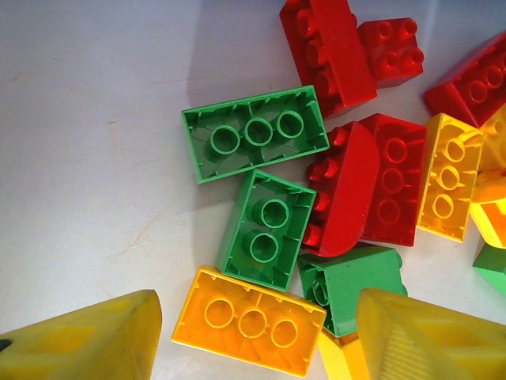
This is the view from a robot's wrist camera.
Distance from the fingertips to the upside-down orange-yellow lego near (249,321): 1.9 inches.
